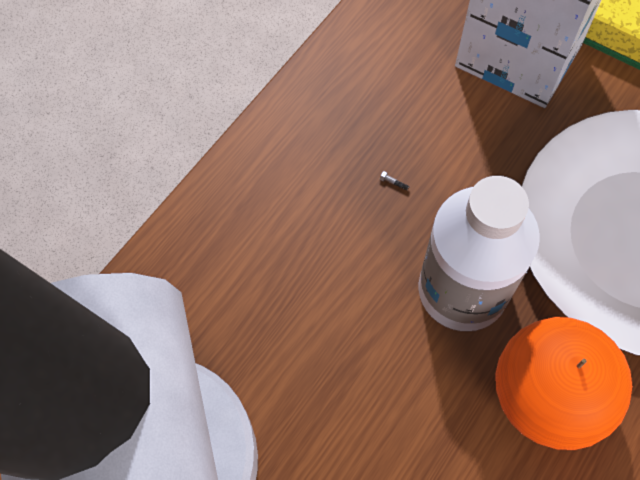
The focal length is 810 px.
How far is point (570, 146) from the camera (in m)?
0.543
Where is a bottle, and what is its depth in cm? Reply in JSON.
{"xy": [478, 254], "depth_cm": 42.4}
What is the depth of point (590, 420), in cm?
42.7
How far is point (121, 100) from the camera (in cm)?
140.1
